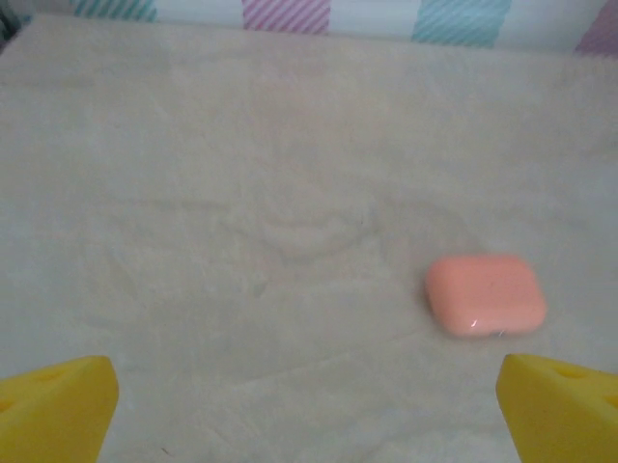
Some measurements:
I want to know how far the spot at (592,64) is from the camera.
Around 0.373m.

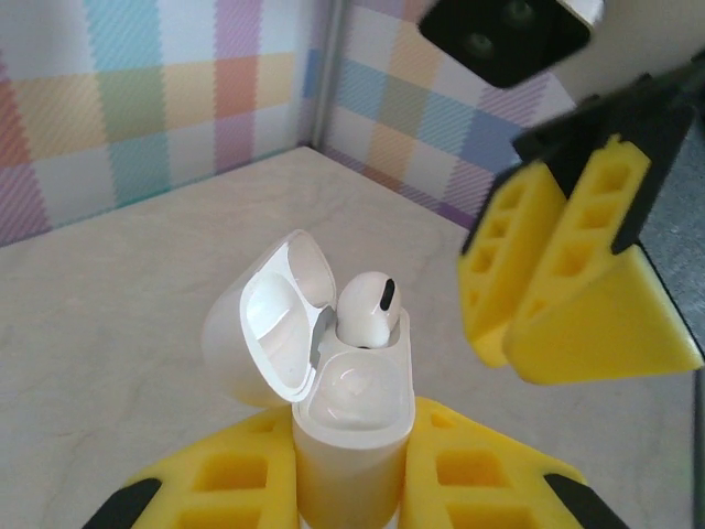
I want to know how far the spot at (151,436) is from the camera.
Around 0.346m.

